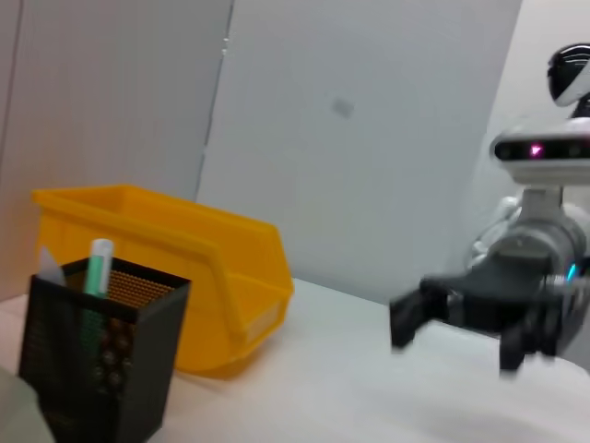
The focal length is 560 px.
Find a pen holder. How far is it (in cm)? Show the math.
Position in the image: (97, 355)
Opposite edges: (23, 329), (174, 361)
Apparent size = √((174 - 23)² + (361 - 329)²) = 154 px
Actual size ≈ 9.8 cm
Distance from the camera = focal length · actual size / apparent size = 560 · 9.8 / 154 = 35.6 cm
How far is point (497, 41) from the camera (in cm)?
78.8
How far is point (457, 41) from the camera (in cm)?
79.9
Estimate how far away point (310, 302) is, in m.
0.752
